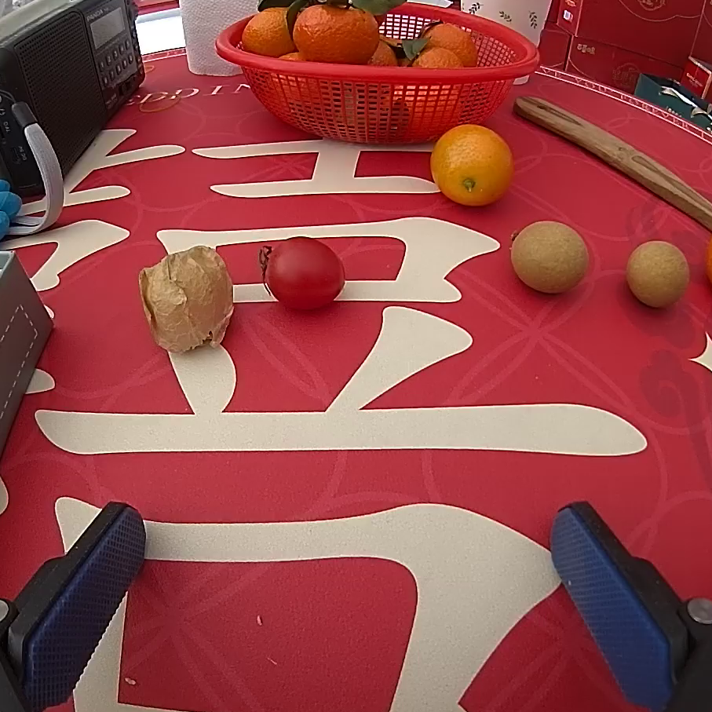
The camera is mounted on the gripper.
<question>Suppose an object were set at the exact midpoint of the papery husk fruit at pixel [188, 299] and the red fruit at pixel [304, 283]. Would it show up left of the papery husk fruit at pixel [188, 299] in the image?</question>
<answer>No.</answer>
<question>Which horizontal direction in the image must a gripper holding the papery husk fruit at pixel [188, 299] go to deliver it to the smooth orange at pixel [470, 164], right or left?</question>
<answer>Right.</answer>
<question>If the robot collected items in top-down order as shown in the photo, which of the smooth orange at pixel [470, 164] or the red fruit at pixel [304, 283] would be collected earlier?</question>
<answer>The smooth orange.</answer>
